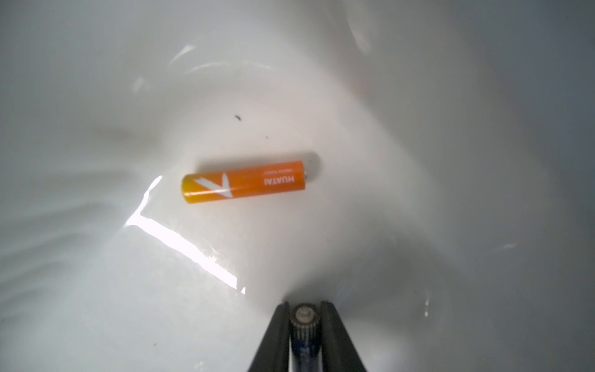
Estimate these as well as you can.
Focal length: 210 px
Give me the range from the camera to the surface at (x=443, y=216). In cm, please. About 9.0 centimetres
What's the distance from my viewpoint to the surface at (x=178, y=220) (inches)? About 3.3 inches
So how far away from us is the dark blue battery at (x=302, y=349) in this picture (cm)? About 8.0 centimetres
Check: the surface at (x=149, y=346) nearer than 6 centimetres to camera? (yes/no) No
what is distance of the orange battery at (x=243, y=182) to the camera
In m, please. About 0.073 metres
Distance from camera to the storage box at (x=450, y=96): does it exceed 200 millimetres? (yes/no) No
